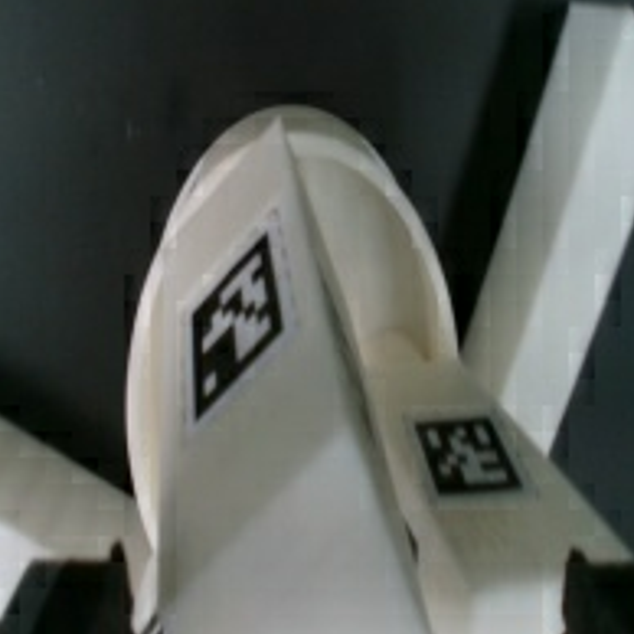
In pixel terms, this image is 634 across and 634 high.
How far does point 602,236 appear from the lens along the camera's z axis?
0.154 metres

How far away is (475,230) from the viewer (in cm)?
18.3

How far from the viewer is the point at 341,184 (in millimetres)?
166

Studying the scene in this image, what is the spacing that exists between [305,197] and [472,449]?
0.055 meters

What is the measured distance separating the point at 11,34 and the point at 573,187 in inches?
6.68

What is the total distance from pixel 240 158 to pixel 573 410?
0.471 feet

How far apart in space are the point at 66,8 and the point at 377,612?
0.454ft

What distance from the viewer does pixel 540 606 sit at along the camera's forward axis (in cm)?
10.2

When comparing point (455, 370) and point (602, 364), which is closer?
point (455, 370)

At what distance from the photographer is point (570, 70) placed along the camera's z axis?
162 mm

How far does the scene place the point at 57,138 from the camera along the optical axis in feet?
0.540

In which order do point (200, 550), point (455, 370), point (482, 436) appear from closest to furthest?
1. point (200, 550)
2. point (482, 436)
3. point (455, 370)

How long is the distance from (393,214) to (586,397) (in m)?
0.093

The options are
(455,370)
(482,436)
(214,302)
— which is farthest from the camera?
(455,370)

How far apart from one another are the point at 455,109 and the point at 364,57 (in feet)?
0.108

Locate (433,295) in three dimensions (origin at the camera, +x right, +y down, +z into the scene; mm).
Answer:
(36, -4, 158)

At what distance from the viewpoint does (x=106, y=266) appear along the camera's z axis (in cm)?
17.4

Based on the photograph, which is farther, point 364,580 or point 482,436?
point 482,436

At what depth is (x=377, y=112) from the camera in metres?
0.172

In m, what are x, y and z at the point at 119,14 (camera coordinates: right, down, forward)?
(-0.061, -0.052, 0.159)

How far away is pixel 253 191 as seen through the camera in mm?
120

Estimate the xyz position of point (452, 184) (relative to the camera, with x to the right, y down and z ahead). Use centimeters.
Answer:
(4.7, -2.6, 17.9)

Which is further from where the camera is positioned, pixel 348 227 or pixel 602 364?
pixel 602 364
